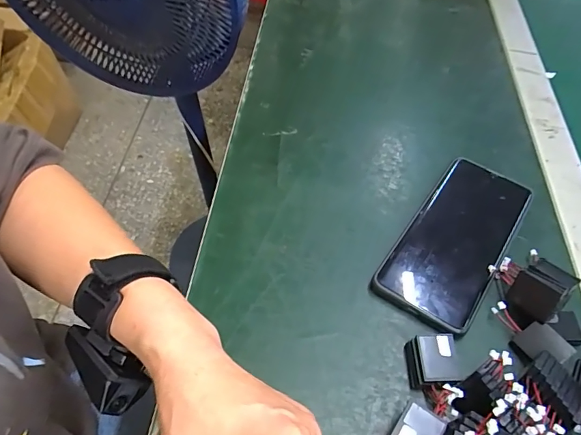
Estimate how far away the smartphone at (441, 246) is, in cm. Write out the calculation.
Edges: (486, 168), (413, 314)
Physical size parallel to the image plane ≈ 13.2 cm
Apparent size = √((486 − 413)² + (314 − 168)²) = 163 px
Focal length ≈ 420 px
Depth = focal length × physical size / apparent size = 420 × 13.2 / 163 = 34.0 cm
